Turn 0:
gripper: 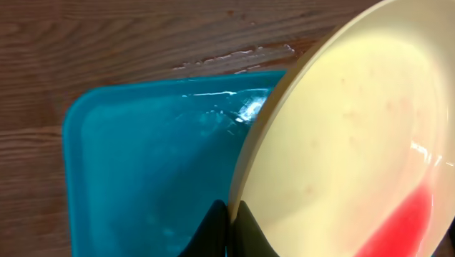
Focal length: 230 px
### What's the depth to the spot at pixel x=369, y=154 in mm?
About 126 mm

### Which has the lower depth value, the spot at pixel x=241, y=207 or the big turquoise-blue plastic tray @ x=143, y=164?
The spot at pixel x=241, y=207

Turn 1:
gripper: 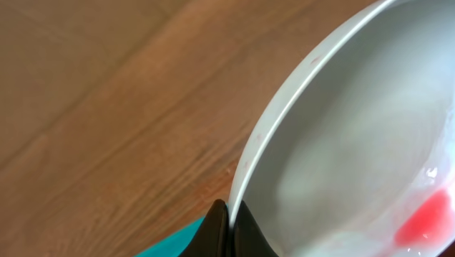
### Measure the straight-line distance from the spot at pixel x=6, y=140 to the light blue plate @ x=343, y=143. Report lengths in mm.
About 676 mm

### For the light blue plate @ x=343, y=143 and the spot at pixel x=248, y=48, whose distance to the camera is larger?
The spot at pixel x=248, y=48

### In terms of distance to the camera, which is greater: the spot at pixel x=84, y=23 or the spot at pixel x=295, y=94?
The spot at pixel x=84, y=23

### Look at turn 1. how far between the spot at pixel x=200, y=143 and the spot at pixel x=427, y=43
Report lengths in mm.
About 268 mm

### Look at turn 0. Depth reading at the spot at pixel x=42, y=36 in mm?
About 271 mm

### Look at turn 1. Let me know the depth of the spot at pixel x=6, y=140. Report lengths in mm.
About 513 mm

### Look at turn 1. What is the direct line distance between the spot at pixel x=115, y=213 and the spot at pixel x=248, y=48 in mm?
About 332 mm

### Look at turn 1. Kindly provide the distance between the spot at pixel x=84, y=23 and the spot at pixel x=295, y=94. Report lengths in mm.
About 418 mm

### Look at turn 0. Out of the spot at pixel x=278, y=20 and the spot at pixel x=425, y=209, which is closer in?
The spot at pixel x=425, y=209

